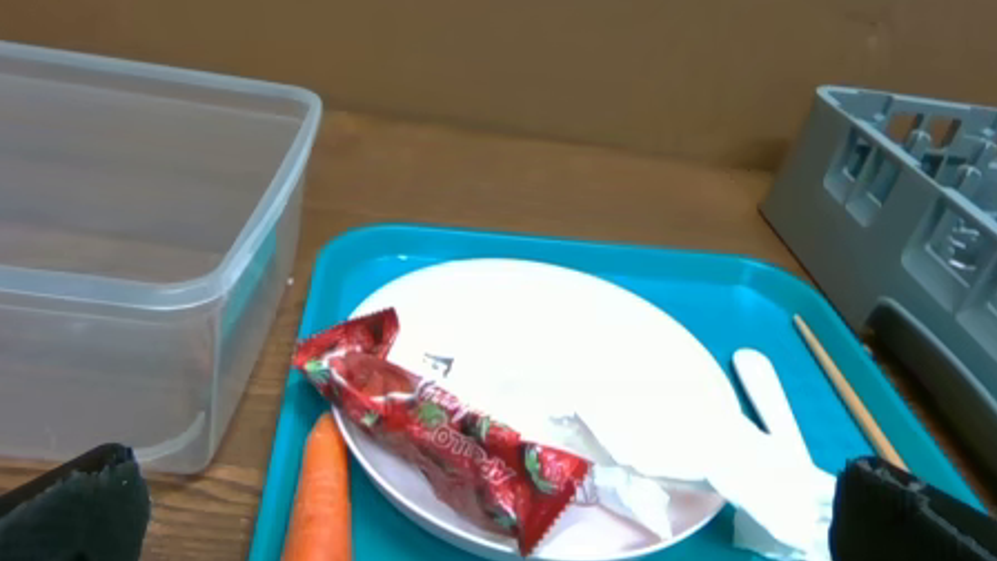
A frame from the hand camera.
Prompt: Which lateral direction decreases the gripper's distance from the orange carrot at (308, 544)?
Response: Left.

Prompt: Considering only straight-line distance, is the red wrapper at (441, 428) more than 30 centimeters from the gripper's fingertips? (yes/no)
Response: No.

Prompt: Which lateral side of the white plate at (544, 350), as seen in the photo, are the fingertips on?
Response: Left.

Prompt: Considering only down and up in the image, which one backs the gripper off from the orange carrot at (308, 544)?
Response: Up.

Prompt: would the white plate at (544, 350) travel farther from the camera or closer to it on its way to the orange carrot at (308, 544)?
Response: Closer.

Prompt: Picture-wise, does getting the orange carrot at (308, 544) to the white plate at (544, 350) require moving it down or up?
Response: Up.

